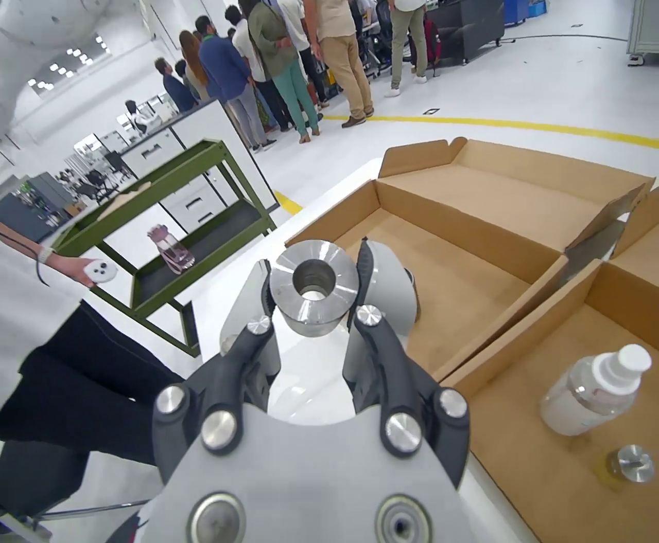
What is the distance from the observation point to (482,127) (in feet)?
5.555

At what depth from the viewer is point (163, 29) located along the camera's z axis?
4.235m

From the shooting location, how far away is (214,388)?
67 mm

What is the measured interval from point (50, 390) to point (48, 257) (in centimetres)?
29.2

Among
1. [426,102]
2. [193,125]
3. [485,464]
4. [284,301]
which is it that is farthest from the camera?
[426,102]

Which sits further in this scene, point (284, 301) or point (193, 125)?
point (193, 125)

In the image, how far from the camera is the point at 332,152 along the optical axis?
2.550 meters

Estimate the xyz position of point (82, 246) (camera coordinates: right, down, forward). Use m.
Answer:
(-0.795, -0.057, 0.808)

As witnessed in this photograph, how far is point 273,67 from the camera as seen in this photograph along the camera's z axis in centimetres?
259.6

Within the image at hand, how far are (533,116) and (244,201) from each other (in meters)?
1.982

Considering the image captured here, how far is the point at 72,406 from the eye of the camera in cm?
51.0

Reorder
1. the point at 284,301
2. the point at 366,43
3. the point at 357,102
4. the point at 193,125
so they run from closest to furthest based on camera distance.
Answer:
the point at 284,301, the point at 193,125, the point at 357,102, the point at 366,43

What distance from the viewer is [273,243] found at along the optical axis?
590mm

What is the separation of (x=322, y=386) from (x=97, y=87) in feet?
21.711

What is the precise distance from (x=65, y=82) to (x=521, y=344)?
285.05 inches

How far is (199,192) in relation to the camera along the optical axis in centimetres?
188.3

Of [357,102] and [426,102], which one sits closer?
[426,102]

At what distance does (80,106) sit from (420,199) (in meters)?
6.554

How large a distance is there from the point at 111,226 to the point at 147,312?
0.349 m

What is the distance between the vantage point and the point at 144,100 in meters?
4.541

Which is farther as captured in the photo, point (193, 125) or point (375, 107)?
point (375, 107)

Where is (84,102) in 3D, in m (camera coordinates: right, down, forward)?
(-4.280, -2.983, 4.234)

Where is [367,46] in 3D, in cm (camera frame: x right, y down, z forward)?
(78.4, -342.4, 369.5)
